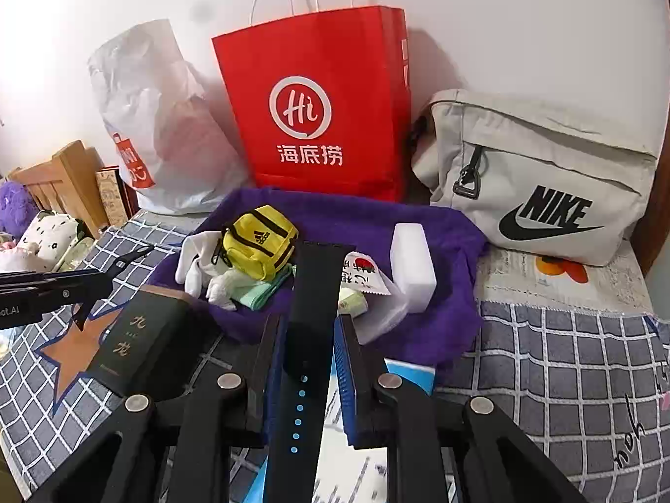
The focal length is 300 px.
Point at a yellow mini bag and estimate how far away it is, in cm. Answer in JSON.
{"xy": [262, 238], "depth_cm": 35.9}
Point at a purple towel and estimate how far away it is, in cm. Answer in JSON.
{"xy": [441, 226], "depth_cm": 33.3}
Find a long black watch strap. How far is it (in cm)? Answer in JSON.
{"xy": [308, 354], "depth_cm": 11.9}
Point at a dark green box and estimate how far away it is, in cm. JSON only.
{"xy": [141, 339], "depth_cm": 23.6}
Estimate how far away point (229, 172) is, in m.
0.463
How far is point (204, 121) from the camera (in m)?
0.423
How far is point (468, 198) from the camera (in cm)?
31.6
